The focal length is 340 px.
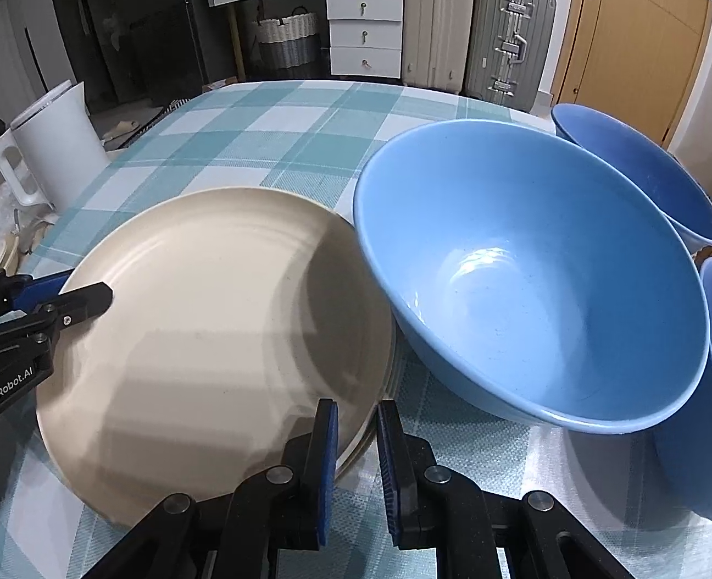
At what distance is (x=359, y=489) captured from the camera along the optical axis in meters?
0.129

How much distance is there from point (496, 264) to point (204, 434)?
18.2 centimetres

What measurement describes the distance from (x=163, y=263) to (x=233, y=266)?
0.049m

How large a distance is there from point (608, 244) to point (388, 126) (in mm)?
251

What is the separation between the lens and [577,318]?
0.544 feet

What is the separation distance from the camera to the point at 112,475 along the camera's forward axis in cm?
11.2

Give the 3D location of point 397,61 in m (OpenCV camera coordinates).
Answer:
(0.195, -1.098, 1.336)

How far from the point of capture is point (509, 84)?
1231mm

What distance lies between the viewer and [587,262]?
0.165 metres

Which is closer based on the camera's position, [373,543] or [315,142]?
[373,543]

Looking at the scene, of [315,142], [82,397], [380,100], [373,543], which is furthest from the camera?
[380,100]

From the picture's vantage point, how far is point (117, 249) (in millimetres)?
176

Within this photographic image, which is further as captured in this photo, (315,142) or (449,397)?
(315,142)

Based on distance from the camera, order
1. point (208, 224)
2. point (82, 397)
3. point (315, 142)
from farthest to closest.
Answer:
1. point (315, 142)
2. point (208, 224)
3. point (82, 397)

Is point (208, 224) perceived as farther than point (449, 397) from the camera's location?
Yes

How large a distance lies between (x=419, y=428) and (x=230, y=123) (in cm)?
38.4

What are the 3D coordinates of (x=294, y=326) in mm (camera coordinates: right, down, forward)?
(-31, 18, 167)

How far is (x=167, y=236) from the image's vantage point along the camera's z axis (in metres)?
0.193

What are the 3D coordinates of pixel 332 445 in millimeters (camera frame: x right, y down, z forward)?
(-7, 44, 89)

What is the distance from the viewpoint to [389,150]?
0.136m

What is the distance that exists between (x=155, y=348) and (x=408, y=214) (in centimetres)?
14.9

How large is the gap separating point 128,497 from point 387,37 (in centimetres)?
172.6

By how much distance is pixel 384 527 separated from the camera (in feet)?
0.389
